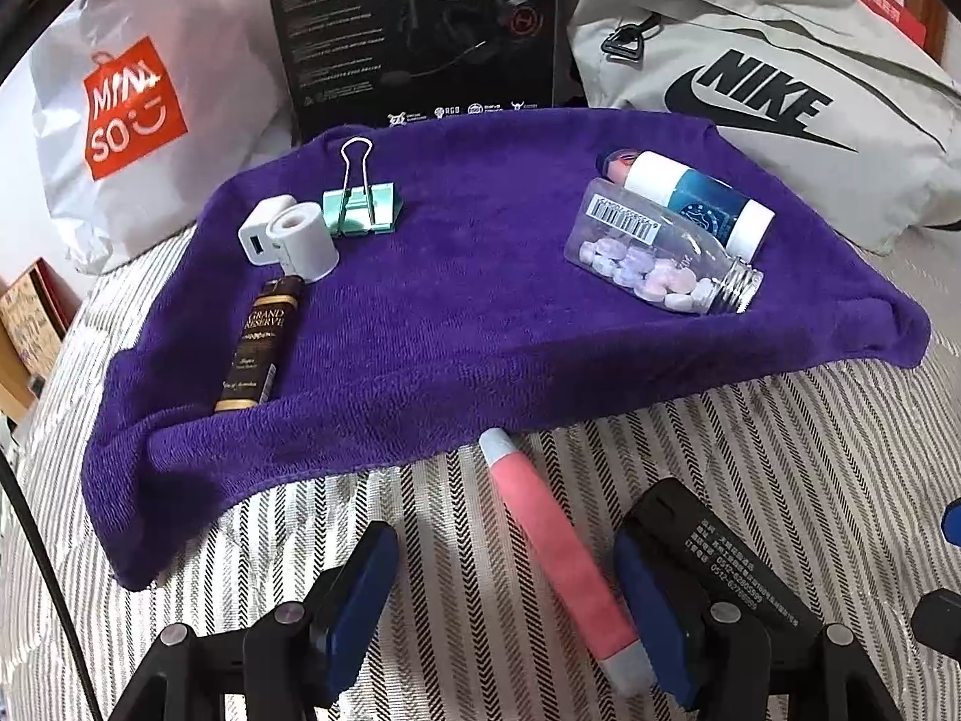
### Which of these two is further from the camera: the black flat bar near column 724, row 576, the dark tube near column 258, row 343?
Probably the dark tube.

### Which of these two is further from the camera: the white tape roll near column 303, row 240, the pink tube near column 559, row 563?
Probably the white tape roll.

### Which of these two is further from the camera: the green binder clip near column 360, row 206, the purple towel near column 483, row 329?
Probably the green binder clip.

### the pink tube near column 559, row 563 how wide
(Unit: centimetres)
That'd be about 1.4 centimetres.

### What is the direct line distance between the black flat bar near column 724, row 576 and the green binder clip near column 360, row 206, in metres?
Close to 0.226 metres.

